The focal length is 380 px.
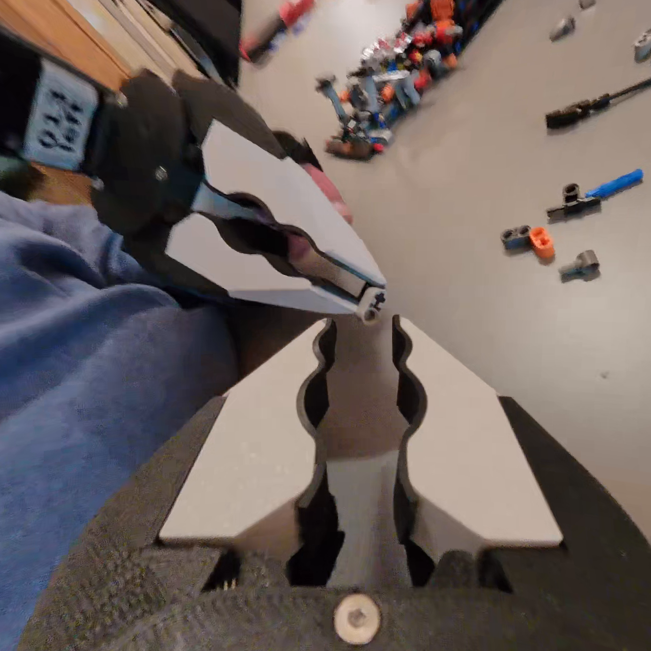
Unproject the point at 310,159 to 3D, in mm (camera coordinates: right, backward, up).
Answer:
(-6, -230, 93)

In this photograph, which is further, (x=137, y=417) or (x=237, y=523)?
(x=137, y=417)

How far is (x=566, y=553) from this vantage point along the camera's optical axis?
54mm

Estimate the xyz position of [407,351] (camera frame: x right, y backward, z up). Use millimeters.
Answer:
(25, -111, -9)

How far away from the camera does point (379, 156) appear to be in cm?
33.2

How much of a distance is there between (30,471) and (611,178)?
29.1cm

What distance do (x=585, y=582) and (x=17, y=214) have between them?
39.1 cm

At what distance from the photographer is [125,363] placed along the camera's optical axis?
21.0cm

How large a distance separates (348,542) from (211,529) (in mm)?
129

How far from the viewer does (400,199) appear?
11.11 inches

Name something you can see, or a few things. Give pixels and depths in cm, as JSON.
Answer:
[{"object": "connector", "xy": [373, 302], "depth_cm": 15.2}, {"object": "blue axle", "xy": [614, 184], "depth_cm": 17.5}]

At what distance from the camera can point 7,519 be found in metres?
0.14

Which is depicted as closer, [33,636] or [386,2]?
[33,636]

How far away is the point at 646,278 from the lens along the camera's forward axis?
0.15 meters

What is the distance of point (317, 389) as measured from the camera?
0.10 metres

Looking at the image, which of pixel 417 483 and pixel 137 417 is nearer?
pixel 417 483

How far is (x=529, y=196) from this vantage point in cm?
21.0

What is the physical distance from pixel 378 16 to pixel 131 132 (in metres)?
0.46
